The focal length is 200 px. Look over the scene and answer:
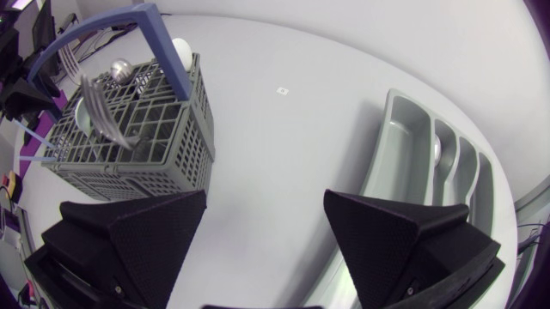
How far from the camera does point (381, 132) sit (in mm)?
215

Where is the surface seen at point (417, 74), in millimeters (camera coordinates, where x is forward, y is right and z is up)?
(386, 404, 190)

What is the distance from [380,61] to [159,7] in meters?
0.94

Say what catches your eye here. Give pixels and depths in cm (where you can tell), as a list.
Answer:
- fork (102, 113)
- organizer (403, 146): 26.6 cm
- basket (150, 133)

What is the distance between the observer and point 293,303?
0.528 ft

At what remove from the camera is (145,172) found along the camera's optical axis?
123 millimetres

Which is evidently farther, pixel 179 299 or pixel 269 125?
pixel 269 125

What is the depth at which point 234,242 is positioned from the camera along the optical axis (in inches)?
7.94

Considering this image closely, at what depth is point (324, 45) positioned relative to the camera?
429 millimetres

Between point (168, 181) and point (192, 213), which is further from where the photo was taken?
point (168, 181)

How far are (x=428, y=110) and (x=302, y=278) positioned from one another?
0.31 m

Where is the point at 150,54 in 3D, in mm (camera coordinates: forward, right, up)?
(443, -332, 258)

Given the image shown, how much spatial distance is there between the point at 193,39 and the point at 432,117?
585 mm

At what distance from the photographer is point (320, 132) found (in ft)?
0.93

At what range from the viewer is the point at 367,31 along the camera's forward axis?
0.39 metres

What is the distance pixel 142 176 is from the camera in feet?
0.42

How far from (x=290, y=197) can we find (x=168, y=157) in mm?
153
